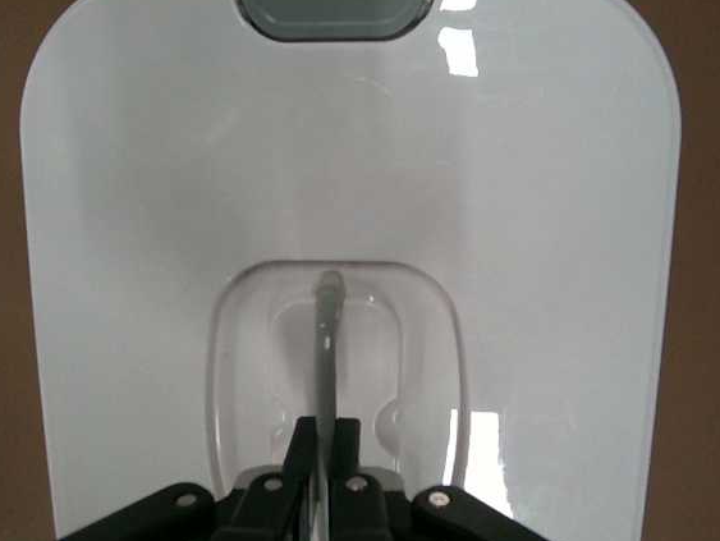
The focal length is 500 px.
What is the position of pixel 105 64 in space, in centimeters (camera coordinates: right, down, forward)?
(-8.5, -6.9, 16.5)

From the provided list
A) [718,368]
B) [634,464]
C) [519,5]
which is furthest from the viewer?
[718,368]

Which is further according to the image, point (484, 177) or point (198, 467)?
point (198, 467)

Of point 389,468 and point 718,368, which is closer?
point 389,468

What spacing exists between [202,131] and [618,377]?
166 mm

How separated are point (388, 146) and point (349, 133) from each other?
13 mm

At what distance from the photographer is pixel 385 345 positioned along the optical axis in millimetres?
174

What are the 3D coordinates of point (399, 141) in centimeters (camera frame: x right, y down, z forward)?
(1.3, -4.2, 16.3)

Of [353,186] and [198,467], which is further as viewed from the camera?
[198,467]

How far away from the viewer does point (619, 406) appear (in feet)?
0.57

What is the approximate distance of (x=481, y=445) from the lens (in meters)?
0.18

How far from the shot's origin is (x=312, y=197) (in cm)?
16.8

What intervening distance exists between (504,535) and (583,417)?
92 millimetres

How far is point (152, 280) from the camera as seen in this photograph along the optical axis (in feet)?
0.58

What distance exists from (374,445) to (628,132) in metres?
0.14

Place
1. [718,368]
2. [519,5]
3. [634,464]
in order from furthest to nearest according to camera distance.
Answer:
1. [718,368]
2. [634,464]
3. [519,5]

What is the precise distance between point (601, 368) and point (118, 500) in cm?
19.3

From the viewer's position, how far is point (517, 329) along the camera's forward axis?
0.555ft

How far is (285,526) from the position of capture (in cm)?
10.4

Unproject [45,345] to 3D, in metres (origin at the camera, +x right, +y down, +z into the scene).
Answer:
(-0.119, 0.029, 0.186)

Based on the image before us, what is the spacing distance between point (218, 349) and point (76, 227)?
0.07 m

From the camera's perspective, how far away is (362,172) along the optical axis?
0.543ft

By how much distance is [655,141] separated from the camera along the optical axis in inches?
6.29
